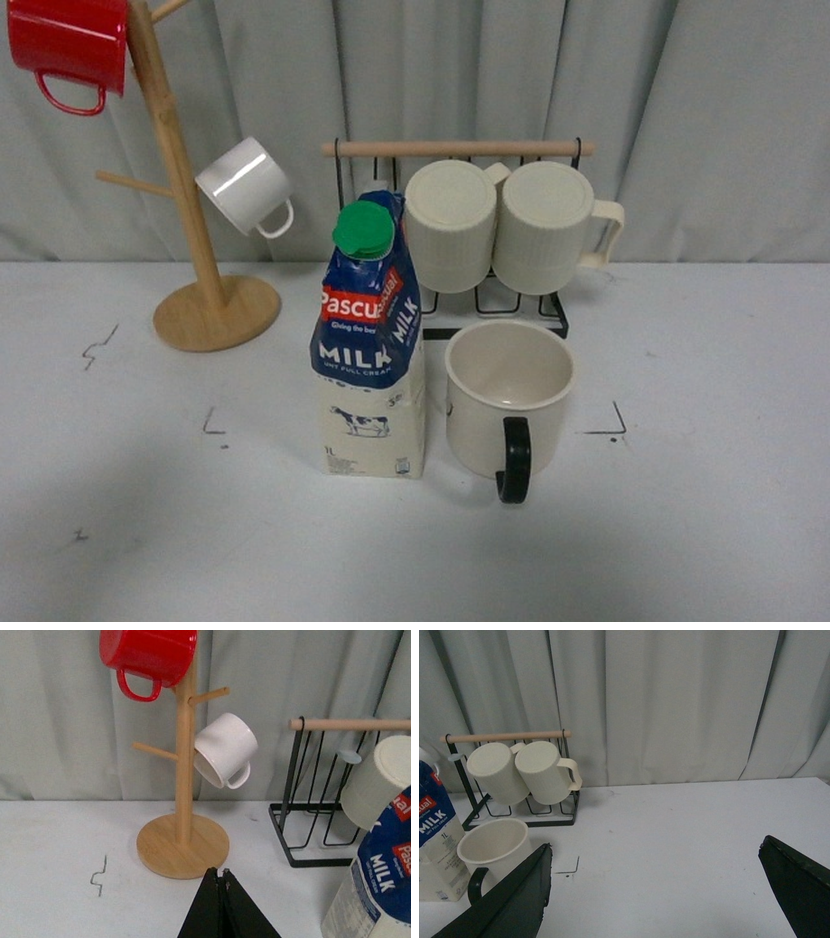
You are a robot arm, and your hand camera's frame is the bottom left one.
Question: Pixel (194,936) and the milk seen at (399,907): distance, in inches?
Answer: about 9.8 inches

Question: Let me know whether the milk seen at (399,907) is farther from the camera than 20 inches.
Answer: no

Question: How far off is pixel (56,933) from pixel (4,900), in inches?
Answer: about 3.4 inches

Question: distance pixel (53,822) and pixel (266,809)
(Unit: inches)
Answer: about 13.1 inches

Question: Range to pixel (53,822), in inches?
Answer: about 20.8 inches

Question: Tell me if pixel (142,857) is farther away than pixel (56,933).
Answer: yes

